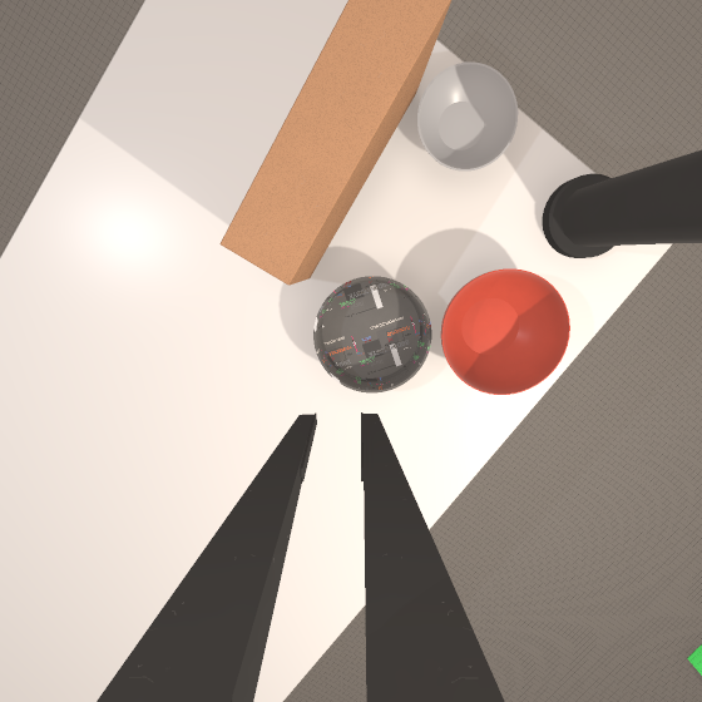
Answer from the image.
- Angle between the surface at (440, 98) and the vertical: 52°
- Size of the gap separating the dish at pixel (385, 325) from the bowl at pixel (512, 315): 1.0 cm
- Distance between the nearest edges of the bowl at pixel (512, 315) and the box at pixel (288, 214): 14.4 cm
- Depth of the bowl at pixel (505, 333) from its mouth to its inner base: 5.3 cm
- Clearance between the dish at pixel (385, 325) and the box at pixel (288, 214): 2.9 cm
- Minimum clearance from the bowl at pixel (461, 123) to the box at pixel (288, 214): 0.8 cm
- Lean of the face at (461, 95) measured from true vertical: 58°
